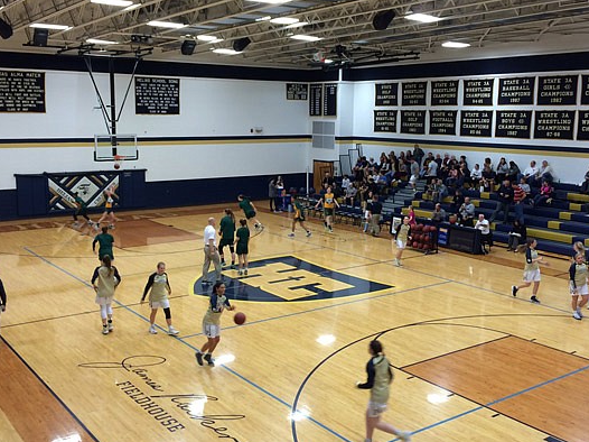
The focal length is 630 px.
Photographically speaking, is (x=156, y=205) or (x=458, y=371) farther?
(x=156, y=205)

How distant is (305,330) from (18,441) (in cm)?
602

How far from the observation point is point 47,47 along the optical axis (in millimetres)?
25144

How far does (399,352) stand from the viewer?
11776mm

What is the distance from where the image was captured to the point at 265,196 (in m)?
33.1

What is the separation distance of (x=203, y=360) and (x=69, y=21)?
1542cm

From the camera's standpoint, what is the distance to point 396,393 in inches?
394

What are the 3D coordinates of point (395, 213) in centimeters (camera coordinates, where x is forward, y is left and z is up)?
(2573, -412, 30)

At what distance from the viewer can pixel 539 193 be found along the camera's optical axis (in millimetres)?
23129

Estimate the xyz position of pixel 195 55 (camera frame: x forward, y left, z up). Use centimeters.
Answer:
(2920, 459, 765)

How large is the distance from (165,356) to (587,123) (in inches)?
728

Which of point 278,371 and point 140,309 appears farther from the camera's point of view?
point 140,309

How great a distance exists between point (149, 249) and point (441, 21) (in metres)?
12.4

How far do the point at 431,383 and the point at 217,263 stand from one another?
6533 mm

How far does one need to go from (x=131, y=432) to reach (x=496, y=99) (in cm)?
2174

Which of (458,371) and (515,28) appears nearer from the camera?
(458,371)

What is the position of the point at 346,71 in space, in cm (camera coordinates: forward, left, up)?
(3243, -268, 769)

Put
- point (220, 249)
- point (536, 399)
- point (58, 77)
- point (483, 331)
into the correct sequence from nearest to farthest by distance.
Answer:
point (536, 399) < point (483, 331) < point (220, 249) < point (58, 77)

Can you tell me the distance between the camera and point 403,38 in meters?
23.6

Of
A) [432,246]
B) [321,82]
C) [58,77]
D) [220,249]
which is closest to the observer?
[220,249]

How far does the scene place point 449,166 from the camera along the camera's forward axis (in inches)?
1047

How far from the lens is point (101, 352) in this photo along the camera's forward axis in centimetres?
1148

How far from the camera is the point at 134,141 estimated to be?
1107 inches
